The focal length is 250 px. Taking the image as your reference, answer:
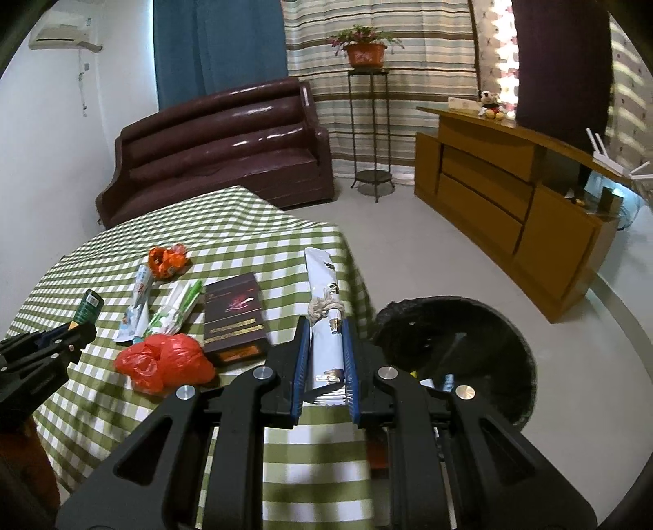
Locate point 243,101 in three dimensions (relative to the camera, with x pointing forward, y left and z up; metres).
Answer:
(1.718, 0.706, 1.366)

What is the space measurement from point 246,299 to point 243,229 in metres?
0.229

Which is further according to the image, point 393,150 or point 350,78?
point 393,150

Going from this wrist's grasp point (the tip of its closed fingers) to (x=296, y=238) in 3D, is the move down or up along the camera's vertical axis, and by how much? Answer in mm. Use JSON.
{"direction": "up", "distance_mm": 68}

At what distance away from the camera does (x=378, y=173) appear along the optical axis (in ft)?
5.781

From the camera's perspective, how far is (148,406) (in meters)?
0.149

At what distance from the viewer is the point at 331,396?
0.304 ft

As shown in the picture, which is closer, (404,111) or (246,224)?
(246,224)

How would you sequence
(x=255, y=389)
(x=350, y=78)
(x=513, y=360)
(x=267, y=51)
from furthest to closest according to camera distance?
(x=267, y=51), (x=350, y=78), (x=513, y=360), (x=255, y=389)

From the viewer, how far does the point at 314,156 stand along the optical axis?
1645 millimetres

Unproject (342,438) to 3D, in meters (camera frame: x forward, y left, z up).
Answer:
(0.133, -0.010, -0.112)

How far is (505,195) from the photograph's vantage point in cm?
89.5

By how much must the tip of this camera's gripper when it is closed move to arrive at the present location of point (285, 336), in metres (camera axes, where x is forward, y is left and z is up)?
(0.072, 0.035, -0.025)

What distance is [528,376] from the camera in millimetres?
202

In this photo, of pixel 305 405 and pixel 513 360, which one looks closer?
pixel 305 405

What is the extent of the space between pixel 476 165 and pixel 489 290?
612mm

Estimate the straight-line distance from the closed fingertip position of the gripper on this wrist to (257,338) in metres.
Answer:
0.075

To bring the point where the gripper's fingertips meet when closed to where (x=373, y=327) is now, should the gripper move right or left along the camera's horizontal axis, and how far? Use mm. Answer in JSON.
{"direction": "right", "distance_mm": 57}

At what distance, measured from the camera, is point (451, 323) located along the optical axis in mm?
327

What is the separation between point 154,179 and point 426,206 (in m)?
2.199

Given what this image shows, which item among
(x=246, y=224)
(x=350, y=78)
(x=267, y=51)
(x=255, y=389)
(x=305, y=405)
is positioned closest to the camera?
(x=255, y=389)

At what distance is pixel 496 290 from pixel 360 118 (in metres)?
1.576

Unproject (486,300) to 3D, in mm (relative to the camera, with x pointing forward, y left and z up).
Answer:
(920, -684, -161)

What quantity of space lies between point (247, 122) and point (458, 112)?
1.607m

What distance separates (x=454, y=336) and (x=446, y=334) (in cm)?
1.5

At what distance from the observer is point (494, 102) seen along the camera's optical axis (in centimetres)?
99.6

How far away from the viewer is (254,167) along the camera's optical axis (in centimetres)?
159.8
